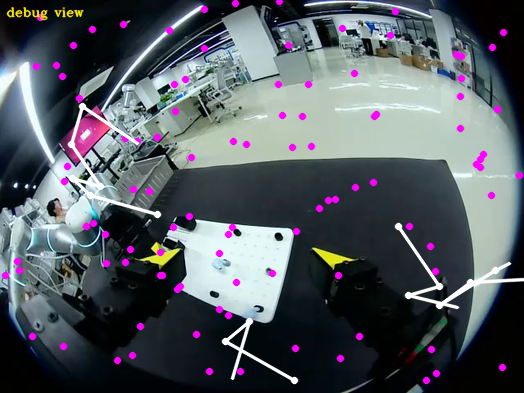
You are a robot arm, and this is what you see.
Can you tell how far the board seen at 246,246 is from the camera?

293mm.

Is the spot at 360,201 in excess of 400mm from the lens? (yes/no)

No.

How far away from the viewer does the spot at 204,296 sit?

250mm.

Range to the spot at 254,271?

254mm.

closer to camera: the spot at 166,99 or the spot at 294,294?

The spot at 294,294.

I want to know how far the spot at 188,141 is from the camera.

3052mm.

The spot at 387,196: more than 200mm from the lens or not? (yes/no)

Yes.

